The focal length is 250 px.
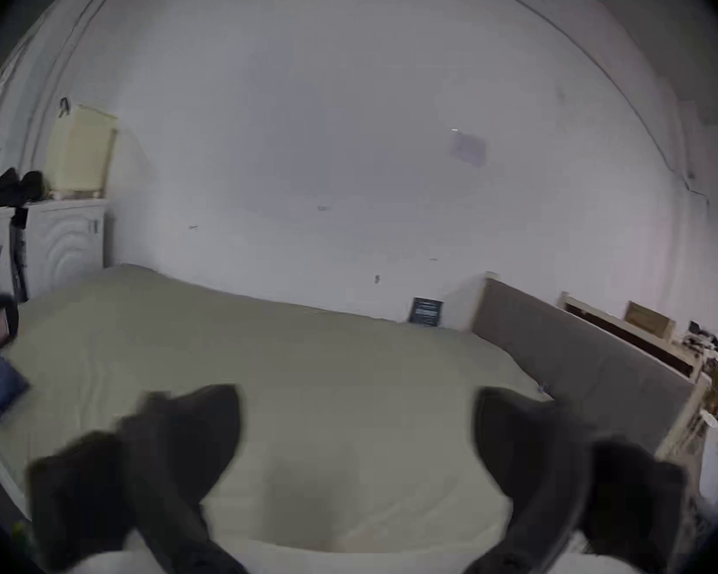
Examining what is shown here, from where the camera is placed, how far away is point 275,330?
2.792ft

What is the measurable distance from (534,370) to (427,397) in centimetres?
48.1

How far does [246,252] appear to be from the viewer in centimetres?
111.7

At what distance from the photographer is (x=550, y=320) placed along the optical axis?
755 mm

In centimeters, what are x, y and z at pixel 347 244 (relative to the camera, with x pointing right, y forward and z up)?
(-5.6, 117.2, 20.3)

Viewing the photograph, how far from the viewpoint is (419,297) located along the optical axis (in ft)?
4.25

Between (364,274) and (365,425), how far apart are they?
0.81m

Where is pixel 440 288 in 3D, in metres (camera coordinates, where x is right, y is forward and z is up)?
(0.440, 1.299, -0.013)

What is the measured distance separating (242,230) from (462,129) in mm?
1249

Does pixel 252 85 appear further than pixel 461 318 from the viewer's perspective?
No

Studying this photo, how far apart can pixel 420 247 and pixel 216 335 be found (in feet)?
3.25

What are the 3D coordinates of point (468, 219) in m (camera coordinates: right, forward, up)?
(0.586, 1.213, 0.359)

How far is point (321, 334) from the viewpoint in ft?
3.00

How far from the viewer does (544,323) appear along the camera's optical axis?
77.9cm

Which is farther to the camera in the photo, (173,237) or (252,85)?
(173,237)

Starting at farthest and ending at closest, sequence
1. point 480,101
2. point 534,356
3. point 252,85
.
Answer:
point 480,101 > point 252,85 > point 534,356

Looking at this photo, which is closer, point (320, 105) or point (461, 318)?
point (320, 105)

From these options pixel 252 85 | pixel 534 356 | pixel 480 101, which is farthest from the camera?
pixel 480 101

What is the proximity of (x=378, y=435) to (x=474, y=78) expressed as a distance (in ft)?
5.63

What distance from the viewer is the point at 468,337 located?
3.783 ft

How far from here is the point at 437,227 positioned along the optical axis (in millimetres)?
1206

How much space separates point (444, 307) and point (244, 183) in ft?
4.02

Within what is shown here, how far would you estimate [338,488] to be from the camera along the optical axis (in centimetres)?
33.9
